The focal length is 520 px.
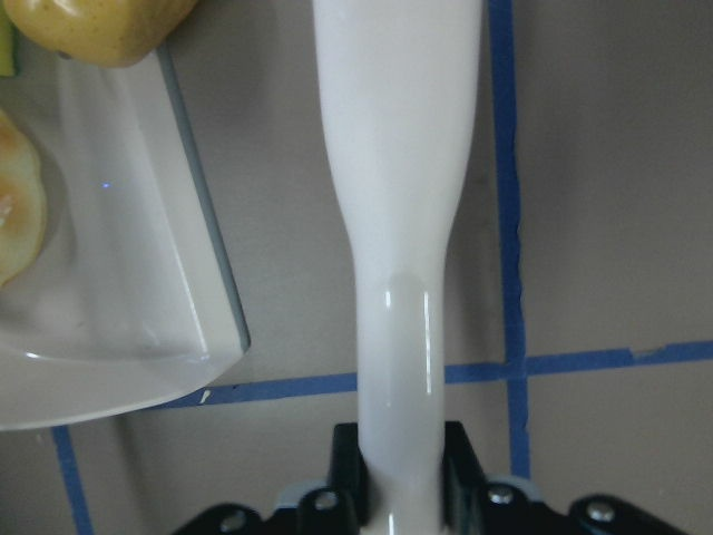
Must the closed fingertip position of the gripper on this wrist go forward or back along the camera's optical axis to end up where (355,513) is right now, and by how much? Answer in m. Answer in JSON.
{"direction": "back", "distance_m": 0.039}

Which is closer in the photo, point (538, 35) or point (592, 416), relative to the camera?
point (538, 35)

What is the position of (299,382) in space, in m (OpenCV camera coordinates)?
(-0.030, 0.057, 0.260)

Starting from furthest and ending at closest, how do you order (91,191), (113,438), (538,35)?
(113,438), (91,191), (538,35)

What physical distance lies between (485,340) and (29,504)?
0.266m

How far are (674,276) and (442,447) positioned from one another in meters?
0.165

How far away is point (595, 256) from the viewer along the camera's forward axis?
238mm

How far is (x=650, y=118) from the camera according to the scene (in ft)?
0.733

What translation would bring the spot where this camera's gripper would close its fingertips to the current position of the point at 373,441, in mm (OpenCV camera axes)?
(-8, -14, -28)

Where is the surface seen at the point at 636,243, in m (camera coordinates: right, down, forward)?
(0.127, -0.012, 0.236)

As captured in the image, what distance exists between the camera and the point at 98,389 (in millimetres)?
249

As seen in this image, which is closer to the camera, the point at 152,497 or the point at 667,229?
the point at 667,229

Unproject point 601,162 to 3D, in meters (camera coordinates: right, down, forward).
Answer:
(0.108, -0.047, 0.229)

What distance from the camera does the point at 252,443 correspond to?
27.0 centimetres

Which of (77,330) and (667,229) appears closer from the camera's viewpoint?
(667,229)

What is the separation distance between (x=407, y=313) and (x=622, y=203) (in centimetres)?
15.4

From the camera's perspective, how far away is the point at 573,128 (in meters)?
0.226

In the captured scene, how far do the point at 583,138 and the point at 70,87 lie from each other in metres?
0.229

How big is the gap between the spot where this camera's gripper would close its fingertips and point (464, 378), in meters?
0.103

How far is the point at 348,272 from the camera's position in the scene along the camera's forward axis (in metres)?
0.246

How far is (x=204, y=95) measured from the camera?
0.232m

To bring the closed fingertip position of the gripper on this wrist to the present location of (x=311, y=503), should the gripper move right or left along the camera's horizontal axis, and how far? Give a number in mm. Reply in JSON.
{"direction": "left", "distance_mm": 22}

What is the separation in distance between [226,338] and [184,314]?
2.4 centimetres

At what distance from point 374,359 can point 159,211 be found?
156mm

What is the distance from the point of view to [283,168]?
0.776 ft

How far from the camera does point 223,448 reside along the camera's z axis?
271 mm

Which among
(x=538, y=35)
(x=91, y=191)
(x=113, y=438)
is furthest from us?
(x=113, y=438)
